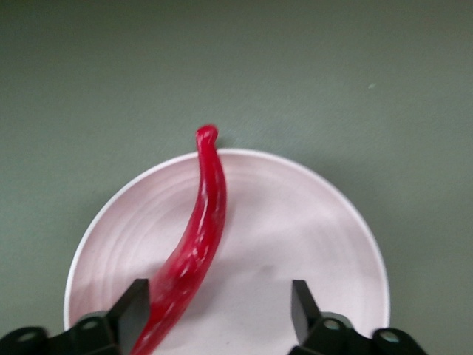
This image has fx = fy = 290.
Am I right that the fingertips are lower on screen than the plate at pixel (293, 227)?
yes
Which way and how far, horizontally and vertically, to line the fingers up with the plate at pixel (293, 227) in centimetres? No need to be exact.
right: 5 and up: 3
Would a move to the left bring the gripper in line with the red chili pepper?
yes
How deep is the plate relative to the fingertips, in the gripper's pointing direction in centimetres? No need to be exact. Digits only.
3
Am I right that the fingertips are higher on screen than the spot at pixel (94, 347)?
yes
